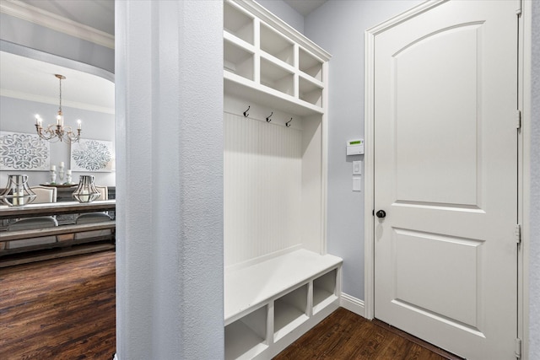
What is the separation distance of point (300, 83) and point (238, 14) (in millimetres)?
756

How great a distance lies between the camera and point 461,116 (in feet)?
5.10

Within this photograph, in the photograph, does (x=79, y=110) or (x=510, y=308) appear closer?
(x=510, y=308)

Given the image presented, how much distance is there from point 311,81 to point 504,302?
194 cm

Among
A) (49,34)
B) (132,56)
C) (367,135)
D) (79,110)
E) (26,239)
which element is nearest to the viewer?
(132,56)

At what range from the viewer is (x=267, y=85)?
6.96 feet

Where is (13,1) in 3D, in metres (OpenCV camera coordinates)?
(-2.17, -1.52, 2.13)

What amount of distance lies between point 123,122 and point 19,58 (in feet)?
12.8

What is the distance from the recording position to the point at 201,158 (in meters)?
1.11

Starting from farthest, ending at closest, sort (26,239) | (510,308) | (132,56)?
(26,239), (510,308), (132,56)

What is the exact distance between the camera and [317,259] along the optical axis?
2.16 metres

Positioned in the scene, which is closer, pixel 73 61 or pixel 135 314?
pixel 135 314

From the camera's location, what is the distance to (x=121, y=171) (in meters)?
1.20

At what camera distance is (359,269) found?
2043 millimetres

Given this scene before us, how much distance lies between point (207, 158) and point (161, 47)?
55cm

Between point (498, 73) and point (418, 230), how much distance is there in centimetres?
104

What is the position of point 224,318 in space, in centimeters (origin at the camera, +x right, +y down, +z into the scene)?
(-23, 70, 127)

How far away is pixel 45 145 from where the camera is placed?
5102 millimetres

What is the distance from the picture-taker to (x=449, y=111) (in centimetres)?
160

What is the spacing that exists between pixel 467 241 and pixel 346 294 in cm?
100

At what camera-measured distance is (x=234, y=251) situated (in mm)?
1914

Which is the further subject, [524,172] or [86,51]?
[86,51]

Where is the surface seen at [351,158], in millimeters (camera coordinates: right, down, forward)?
(673, -174, 2078)
